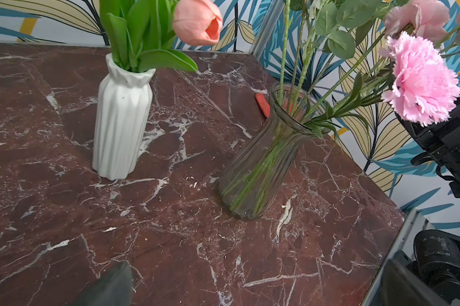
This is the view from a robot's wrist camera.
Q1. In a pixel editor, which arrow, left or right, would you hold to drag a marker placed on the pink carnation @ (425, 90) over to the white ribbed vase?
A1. Left

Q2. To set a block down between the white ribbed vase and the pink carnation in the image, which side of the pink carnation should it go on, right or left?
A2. Left

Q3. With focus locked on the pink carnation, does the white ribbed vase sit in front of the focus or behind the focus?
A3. Behind the focus

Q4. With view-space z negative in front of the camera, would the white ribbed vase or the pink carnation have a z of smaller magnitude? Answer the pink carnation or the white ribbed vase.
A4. The pink carnation

